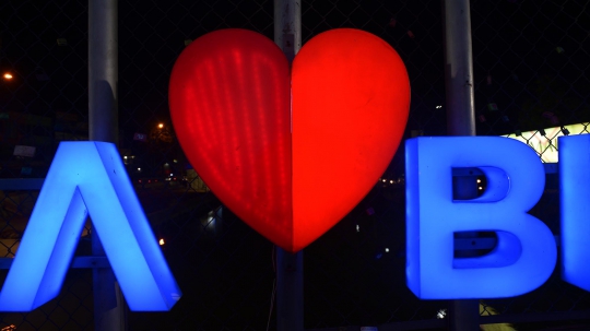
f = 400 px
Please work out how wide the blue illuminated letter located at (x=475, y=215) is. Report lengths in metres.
0.53
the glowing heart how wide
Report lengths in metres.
0.84
